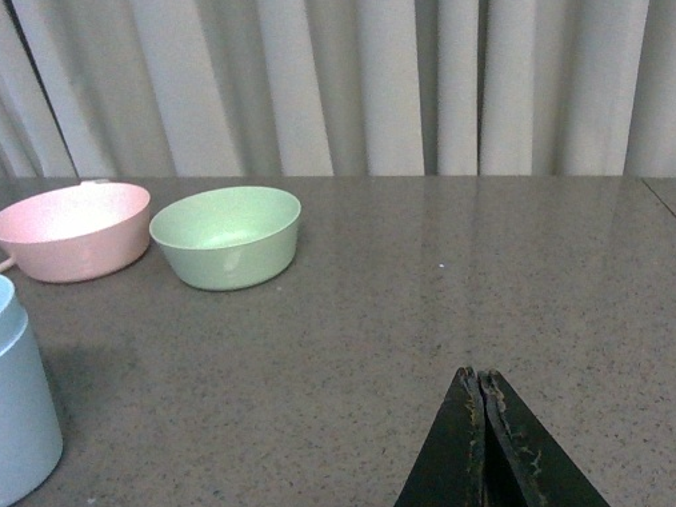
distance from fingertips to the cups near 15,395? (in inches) 9.3
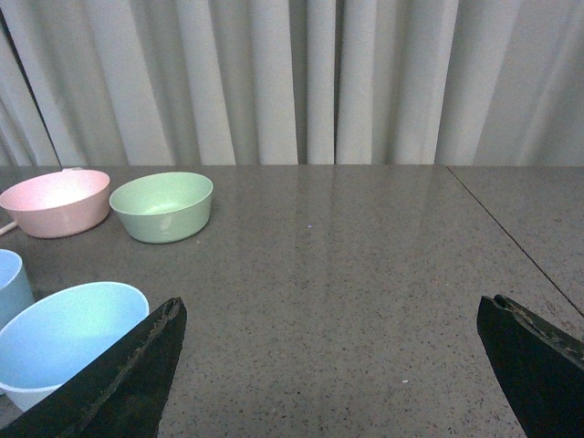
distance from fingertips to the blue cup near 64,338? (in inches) 8.1
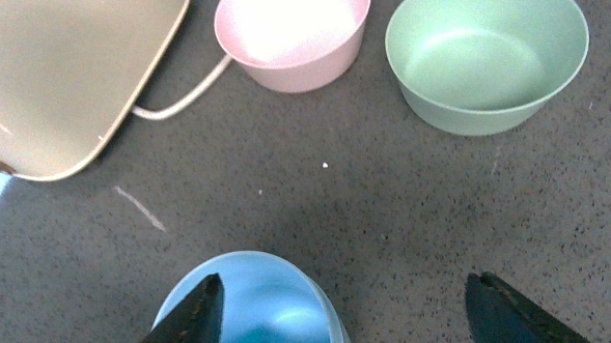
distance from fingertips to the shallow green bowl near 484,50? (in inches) 10.1
